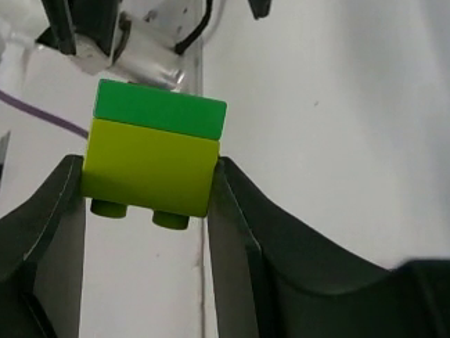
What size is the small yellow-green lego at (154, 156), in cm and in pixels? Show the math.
True size ≈ 3.1 cm
Endpoints: (87, 144), (214, 168)
Apparent size = sqrt((214 - 87)^2 + (168 - 144)^2) = 129 px
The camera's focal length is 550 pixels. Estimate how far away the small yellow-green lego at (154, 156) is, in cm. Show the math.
Distance from the camera = focal length * true size / apparent size = 550 * 3.1 / 129 = 13.2 cm
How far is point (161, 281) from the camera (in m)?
0.499
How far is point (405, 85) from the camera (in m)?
0.372
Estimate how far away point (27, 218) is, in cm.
9.9
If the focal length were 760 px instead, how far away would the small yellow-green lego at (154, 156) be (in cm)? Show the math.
Distance from the camera = focal length * true size / apparent size = 760 * 3.1 / 129 = 18.3 cm
